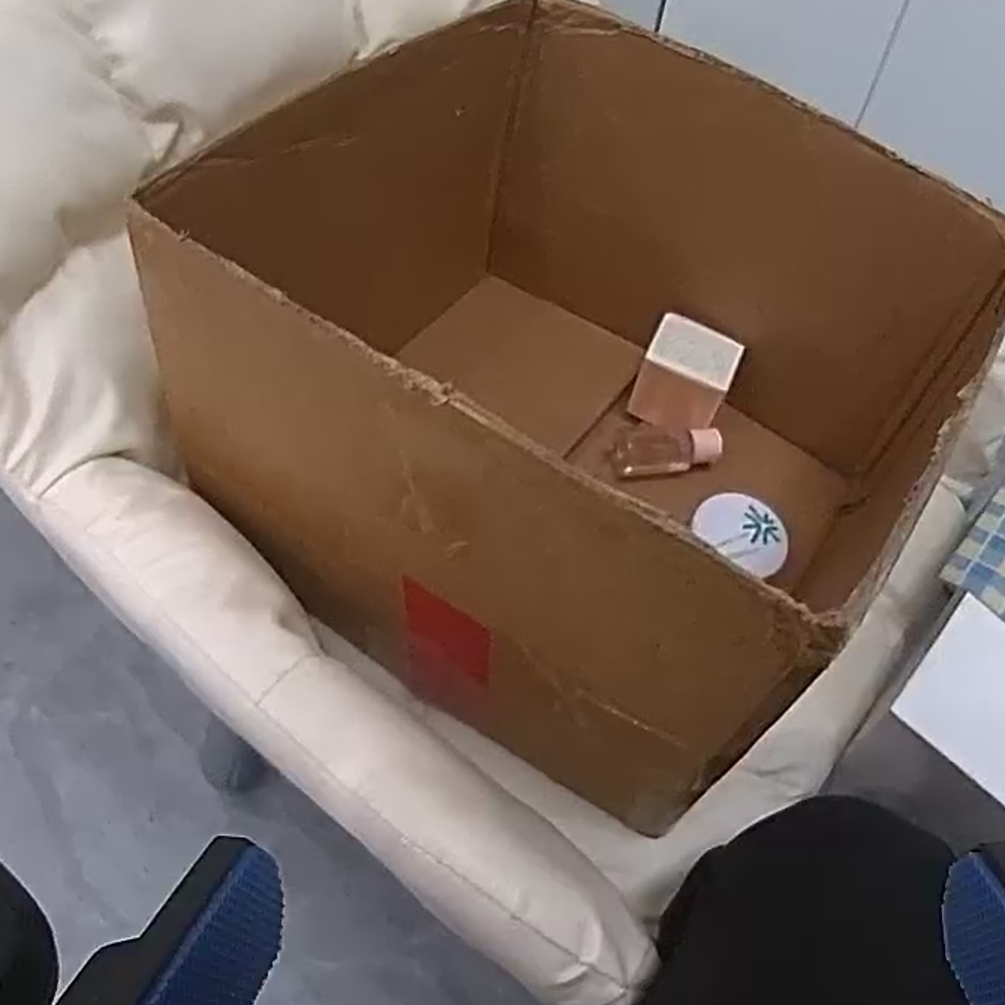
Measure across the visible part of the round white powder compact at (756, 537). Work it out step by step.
Real span: about 5.6 cm
Endpoints: (703, 501), (786, 558)
Span in the image = sqrt((786 - 703)^2 + (558 - 501)^2) = 101 px
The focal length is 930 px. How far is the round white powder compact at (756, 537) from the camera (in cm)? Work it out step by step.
Distance from the camera = focal length * real span / span in the image = 930 * 5.6 / 101 = 51.6 cm
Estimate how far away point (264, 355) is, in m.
0.295
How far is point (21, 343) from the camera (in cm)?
34.2
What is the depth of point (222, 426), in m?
0.354
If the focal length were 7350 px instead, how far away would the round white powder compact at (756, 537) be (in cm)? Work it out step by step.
Distance from the camera = focal length * real span / span in the image = 7350 * 5.6 / 101 = 407.5 cm
